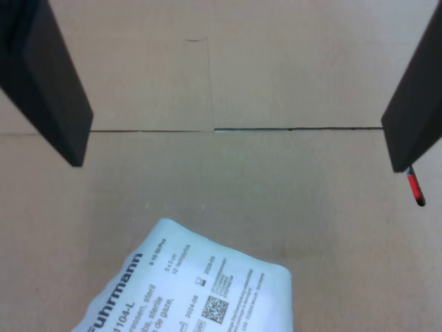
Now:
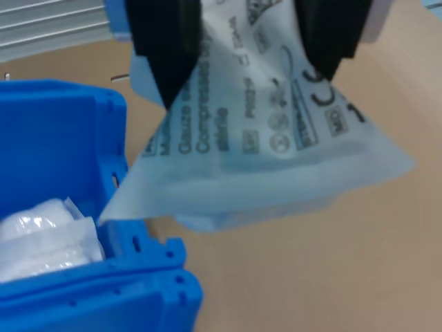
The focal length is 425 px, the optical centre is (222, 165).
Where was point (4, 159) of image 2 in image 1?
out of view
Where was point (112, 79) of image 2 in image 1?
out of view
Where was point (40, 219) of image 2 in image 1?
out of view
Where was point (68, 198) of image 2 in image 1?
out of view
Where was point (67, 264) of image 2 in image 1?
out of view
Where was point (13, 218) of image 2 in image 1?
out of view
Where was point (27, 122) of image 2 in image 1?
out of view
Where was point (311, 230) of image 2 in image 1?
out of view
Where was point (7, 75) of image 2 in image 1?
out of view
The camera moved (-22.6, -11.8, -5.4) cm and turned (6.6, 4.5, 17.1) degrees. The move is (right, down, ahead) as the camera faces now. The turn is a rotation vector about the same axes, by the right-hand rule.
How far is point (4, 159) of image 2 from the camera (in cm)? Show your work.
Match in image 1: out of view, so can't triangulate
Depth by eye ≈ 31.5 cm
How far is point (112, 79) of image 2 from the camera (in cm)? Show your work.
Match in image 1: out of view, so can't triangulate
Depth by eye ≈ 48.8 cm
